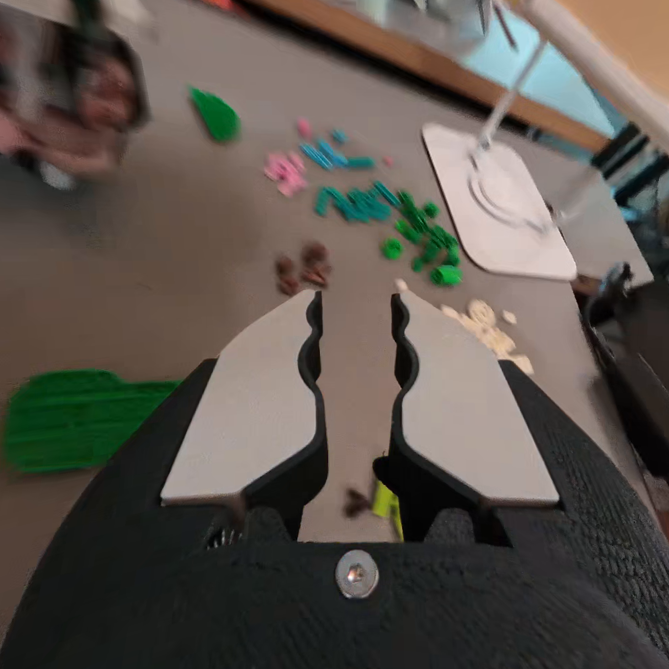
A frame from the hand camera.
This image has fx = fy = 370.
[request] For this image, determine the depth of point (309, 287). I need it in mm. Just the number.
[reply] 292
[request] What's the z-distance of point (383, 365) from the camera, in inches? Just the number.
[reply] 11.1
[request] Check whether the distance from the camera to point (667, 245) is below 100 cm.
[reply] no
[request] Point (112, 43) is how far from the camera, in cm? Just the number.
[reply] 16.8
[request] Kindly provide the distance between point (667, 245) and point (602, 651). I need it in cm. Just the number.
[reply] 281.0
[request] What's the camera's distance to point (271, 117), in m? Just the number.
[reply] 0.369
